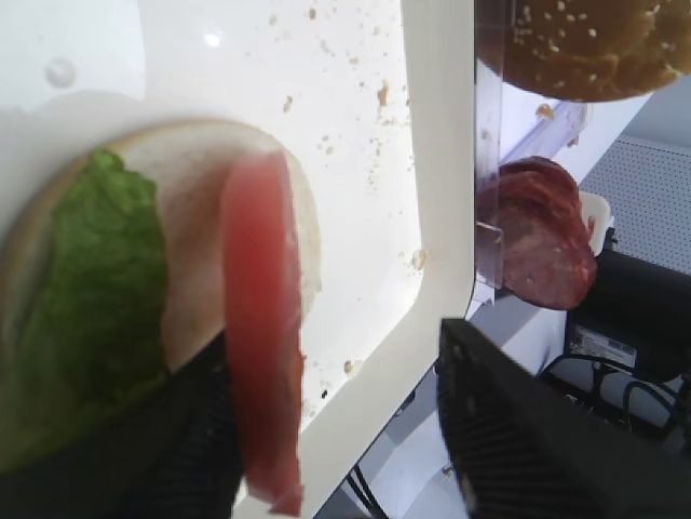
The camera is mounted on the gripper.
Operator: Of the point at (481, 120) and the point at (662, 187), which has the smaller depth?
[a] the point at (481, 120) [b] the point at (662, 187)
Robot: a
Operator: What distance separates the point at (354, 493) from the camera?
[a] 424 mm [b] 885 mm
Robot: a
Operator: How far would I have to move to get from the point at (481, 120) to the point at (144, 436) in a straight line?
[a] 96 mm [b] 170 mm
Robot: b
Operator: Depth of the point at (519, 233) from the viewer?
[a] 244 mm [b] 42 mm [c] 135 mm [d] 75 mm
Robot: a
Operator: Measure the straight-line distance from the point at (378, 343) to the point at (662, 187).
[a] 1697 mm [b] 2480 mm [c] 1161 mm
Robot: a
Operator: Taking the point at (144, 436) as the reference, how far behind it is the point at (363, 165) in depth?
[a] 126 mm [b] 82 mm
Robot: a
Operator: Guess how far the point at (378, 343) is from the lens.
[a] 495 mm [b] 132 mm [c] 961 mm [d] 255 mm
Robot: d
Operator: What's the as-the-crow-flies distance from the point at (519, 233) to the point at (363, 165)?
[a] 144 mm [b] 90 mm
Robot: b
